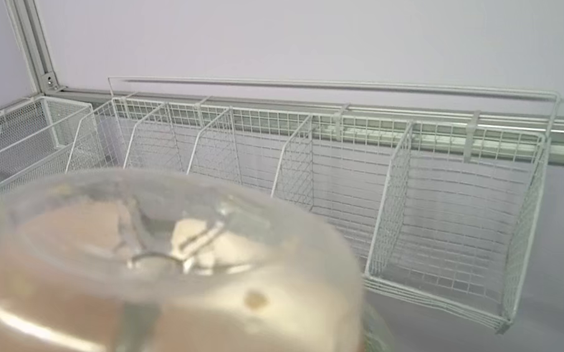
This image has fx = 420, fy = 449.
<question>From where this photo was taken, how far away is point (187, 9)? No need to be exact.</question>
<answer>57 centimeters, roughly.</answer>
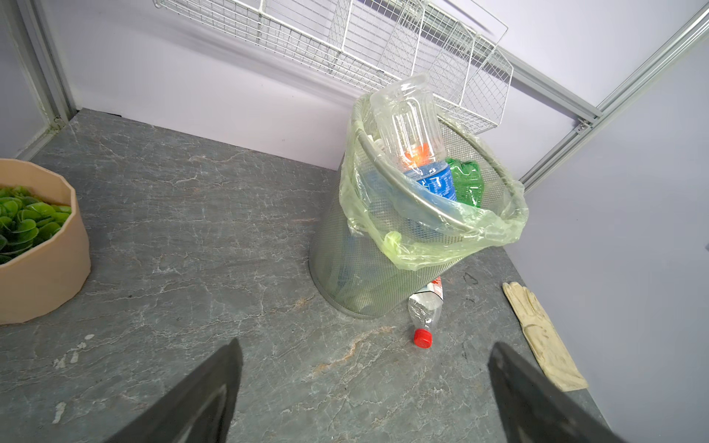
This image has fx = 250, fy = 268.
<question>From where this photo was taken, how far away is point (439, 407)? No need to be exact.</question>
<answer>42 centimeters, roughly.</answer>
